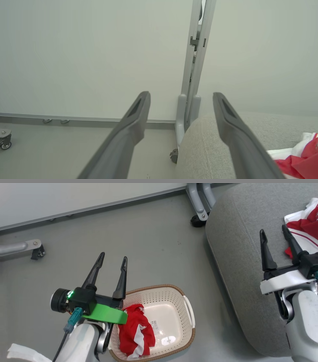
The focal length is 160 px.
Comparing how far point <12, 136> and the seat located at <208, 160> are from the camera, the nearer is the seat located at <208, 160>.
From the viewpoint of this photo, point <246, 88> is 664 millimetres away.
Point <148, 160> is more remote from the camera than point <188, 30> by 89 millimetres.
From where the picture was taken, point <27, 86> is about 683 millimetres away.
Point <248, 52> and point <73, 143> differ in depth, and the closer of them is point <248, 52>.
